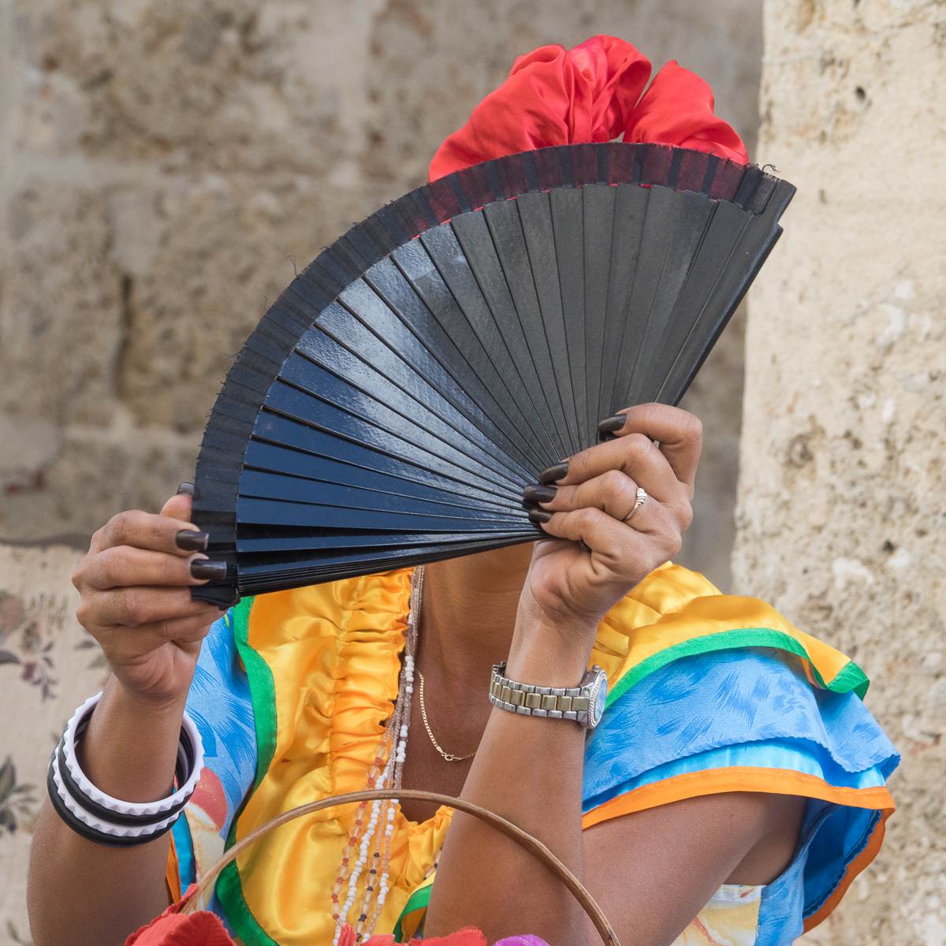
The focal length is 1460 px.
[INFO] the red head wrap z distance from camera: 842mm
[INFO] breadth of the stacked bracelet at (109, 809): 83mm
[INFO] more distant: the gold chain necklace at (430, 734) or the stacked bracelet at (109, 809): The gold chain necklace
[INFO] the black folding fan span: 360mm
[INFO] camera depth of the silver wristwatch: 744mm
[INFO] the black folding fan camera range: 758mm
